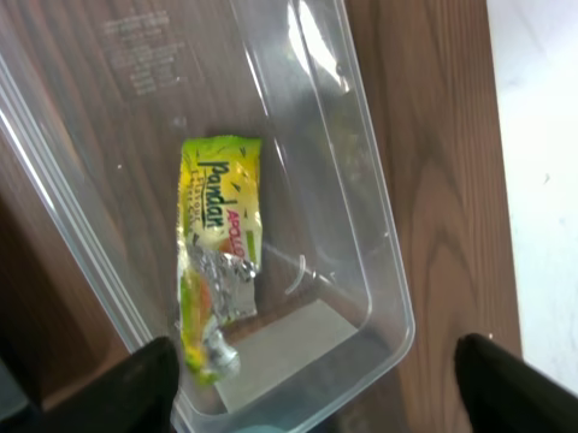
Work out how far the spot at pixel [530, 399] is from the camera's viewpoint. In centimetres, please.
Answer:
roughly 6.4 centimeters
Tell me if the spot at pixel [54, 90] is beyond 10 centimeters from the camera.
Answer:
yes
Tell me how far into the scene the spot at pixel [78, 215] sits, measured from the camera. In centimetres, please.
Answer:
roughly 22.7 centimeters
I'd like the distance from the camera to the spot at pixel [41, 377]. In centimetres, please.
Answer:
roughly 23.5 centimeters
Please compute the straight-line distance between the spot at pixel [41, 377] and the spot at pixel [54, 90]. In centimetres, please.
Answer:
roughly 16.2 centimeters
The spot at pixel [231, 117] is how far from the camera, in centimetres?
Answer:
roughly 25.2 centimeters
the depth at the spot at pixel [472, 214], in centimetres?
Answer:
roughly 37.2 centimeters
